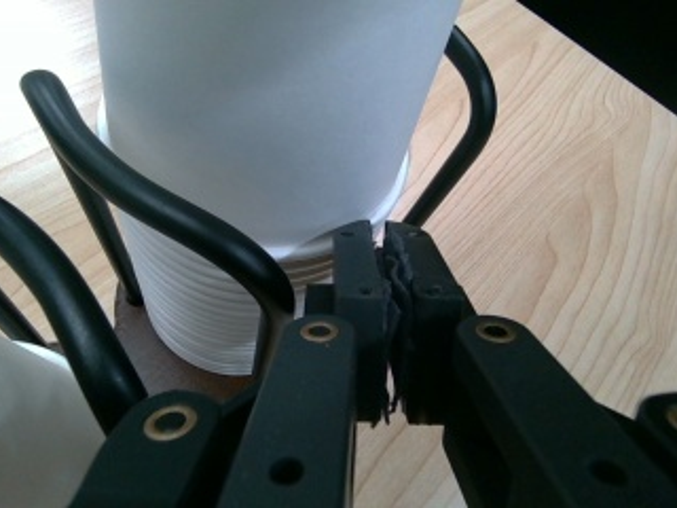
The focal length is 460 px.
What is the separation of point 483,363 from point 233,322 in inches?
2.80

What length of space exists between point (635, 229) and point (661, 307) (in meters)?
0.053

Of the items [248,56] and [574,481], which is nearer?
[574,481]

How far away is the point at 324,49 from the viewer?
0.223 ft

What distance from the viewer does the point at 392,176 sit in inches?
3.65

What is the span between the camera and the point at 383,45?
7.2cm

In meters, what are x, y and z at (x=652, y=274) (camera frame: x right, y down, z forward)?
(0.186, 0.012, 0.273)

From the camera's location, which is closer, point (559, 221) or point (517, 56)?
point (559, 221)

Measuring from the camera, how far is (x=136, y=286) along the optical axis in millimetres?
169

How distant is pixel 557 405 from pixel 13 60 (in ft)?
0.969

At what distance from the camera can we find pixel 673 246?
0.289 metres

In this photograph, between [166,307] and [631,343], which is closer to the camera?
[166,307]

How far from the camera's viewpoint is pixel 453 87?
0.314 m

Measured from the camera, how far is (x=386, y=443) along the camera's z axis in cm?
18.8

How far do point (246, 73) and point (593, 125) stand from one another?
33.6 centimetres

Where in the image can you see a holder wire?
(147, 208)

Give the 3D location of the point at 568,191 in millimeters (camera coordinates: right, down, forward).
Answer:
(145, -39, 290)

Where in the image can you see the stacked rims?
[202,318]

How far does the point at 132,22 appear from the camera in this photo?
69mm
